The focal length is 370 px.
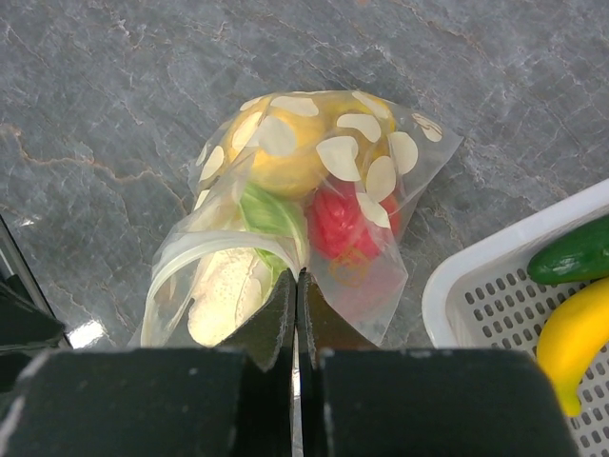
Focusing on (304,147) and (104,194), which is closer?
(304,147)

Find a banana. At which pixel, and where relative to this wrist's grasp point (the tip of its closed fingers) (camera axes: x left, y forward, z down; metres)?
[571,333], offset (-0.205, 0.129, 0.058)

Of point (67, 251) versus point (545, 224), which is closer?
point (545, 224)

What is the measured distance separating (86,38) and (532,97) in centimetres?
44.6

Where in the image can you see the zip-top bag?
(314, 200)

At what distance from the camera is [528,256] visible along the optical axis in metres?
0.308

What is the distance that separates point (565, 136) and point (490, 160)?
65mm

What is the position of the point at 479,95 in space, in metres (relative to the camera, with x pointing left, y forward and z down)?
(-0.158, 0.330, -0.119)

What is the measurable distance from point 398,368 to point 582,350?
32.4 centimetres

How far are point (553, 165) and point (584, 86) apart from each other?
2.86 inches

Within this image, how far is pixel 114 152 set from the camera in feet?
1.253

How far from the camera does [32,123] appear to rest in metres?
0.398

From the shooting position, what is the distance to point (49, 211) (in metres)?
0.391

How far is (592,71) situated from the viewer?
31.7cm

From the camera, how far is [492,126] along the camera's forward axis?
1.074 feet

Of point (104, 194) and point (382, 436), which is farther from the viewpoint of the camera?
point (104, 194)

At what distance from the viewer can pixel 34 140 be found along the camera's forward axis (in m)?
0.397

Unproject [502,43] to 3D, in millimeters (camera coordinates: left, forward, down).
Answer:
(-178, 328, -166)

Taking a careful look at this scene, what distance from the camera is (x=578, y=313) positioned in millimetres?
280
